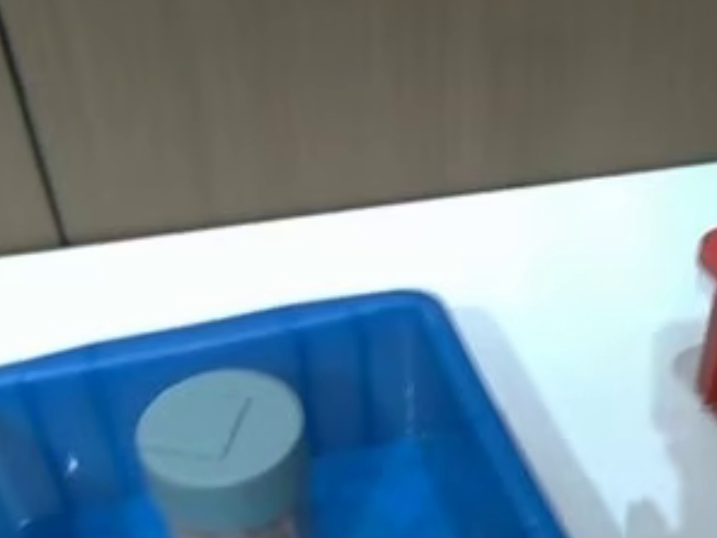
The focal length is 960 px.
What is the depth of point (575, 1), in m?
0.482
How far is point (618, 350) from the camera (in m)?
0.432
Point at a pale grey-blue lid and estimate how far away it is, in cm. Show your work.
Position in the image: (221, 437)
Edges: (139, 456), (304, 445)
Apparent size = √((304 - 139)² + (456 - 445)²) = 165 px
Physical size ≈ 4.7 cm
Depth = focal length · physical size / apparent size = 960 · 4.7 / 165 = 27.3 cm
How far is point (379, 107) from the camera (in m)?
0.502
